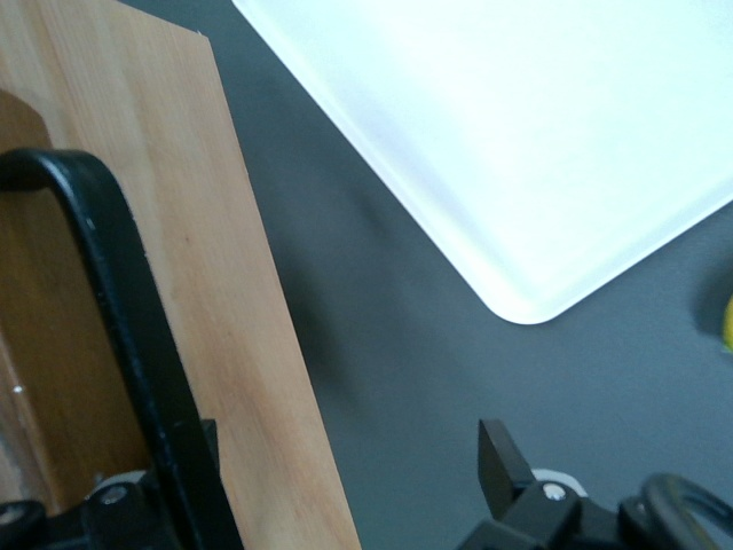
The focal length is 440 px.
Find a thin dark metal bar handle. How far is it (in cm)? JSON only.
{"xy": [85, 188], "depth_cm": 9.8}
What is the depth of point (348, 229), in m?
0.377
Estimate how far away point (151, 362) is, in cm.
10.4
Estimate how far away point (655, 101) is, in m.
0.273
